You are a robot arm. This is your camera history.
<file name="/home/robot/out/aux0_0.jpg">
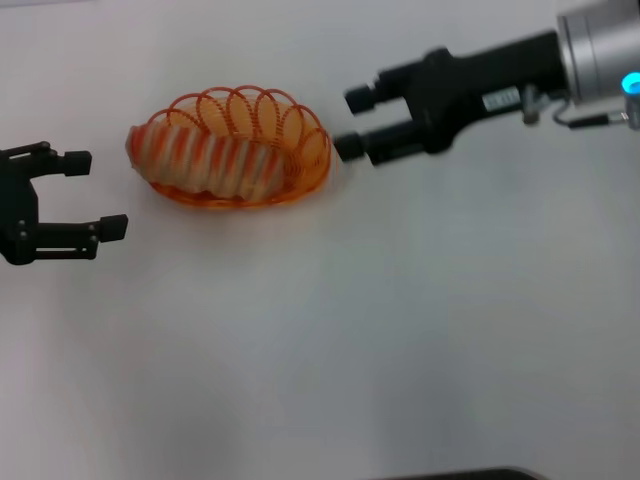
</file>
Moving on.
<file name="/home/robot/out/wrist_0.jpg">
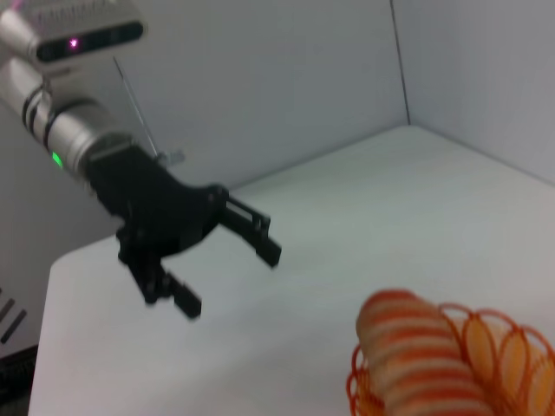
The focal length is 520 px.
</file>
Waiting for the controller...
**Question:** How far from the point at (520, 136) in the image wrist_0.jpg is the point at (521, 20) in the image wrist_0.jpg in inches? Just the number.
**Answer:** 5.2

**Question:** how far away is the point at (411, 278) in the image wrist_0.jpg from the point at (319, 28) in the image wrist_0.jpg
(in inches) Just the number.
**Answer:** 16.4

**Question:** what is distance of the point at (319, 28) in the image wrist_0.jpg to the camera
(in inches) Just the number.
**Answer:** 29.9

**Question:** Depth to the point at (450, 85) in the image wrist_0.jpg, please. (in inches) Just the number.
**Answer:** 27.5

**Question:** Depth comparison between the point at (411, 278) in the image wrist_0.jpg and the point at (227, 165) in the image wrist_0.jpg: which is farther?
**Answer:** point at (227, 165) in the image wrist_0.jpg

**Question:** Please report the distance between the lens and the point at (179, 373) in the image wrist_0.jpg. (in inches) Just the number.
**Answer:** 19.1

